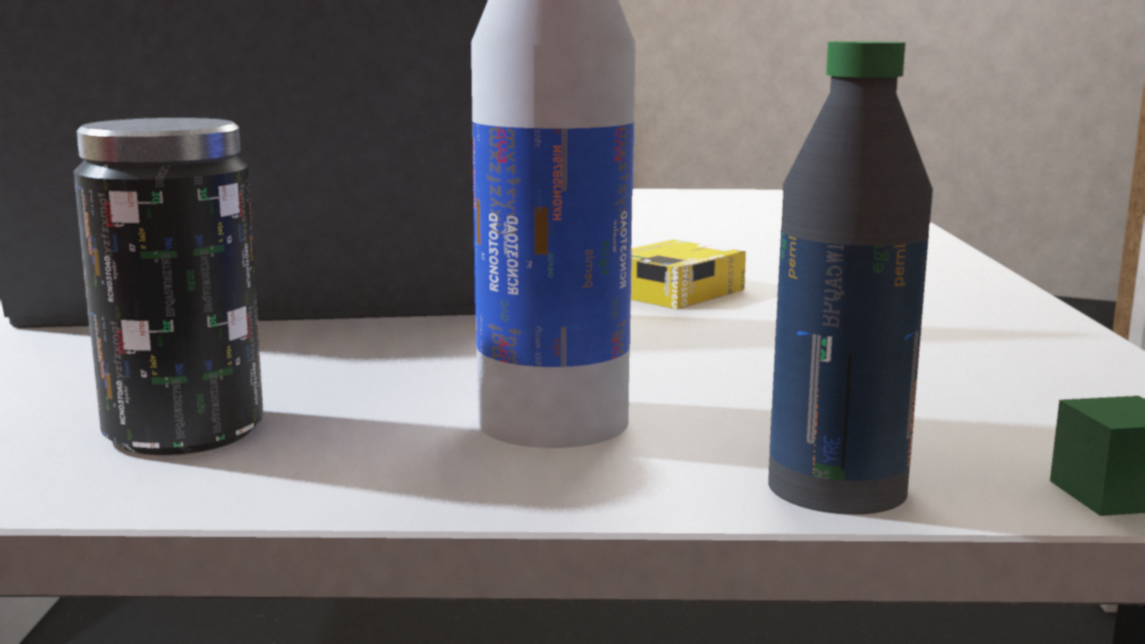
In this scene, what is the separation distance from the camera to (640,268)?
0.836 meters

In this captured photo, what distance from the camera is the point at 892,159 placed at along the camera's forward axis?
18.01 inches

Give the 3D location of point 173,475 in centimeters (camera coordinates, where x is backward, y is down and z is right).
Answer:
(-52.5, 6.8, -17.7)

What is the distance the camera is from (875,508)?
488mm

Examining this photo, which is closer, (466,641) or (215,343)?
(215,343)

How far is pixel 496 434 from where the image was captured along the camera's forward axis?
0.570m

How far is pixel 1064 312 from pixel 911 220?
0.416 meters

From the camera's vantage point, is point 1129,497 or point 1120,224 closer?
point 1129,497

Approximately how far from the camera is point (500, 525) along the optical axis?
476mm

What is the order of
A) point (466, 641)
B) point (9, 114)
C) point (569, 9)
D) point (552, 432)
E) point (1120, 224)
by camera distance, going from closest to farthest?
point (569, 9)
point (552, 432)
point (9, 114)
point (466, 641)
point (1120, 224)

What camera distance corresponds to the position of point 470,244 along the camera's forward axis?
78.0 cm

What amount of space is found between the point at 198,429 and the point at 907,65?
11.955ft

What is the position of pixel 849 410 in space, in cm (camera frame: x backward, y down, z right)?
(-47.6, 3.5, 11.1)

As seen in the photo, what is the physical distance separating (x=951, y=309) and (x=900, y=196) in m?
0.396

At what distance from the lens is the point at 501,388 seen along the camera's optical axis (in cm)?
56.2

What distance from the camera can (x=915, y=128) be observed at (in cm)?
388.2

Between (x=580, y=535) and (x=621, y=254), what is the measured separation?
0.476 ft
